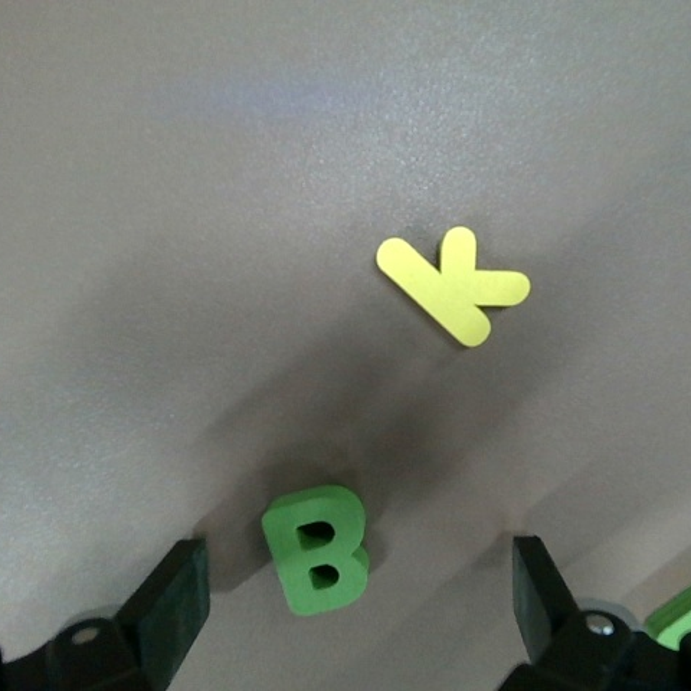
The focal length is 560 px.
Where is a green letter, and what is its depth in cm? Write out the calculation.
Location: (313, 526)
Opposite edges: (275, 561), (362, 539)
Size in pixels = √((362 − 275)² + (561 − 539)²) = 90 px
Real size ≈ 2.3 cm
Distance = focal length × real size / size in pixels = 560 × 2.3 / 90 = 14.3 cm
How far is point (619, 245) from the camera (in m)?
0.137
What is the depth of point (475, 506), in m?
0.148
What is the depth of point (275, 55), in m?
0.127
